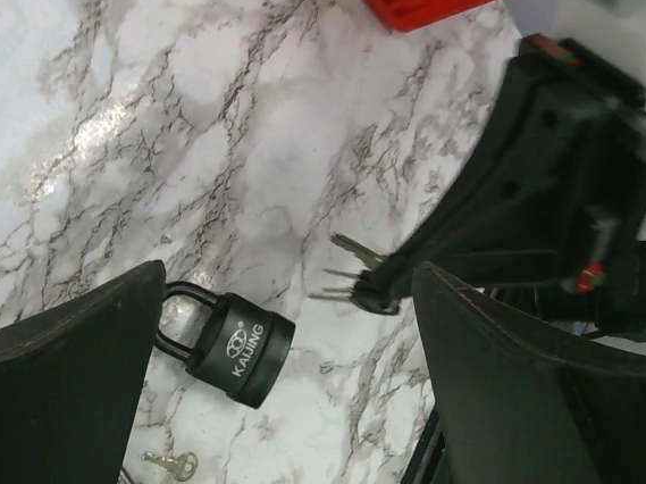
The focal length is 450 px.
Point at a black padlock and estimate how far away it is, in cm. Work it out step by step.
Position in the image: (238, 353)
Opposite edges: (200, 379), (239, 295)
Size in the image = √((239 - 200)² + (379 - 295)²) = 93 px
Physical size ≈ 5.1 cm
Depth = focal length · physical size / size in the image = 450 · 5.1 / 93 = 24.7 cm
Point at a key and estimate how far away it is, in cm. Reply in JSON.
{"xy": [183, 466], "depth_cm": 25.9}
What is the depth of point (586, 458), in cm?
6.1
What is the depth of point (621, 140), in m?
0.157
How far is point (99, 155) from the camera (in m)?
0.249
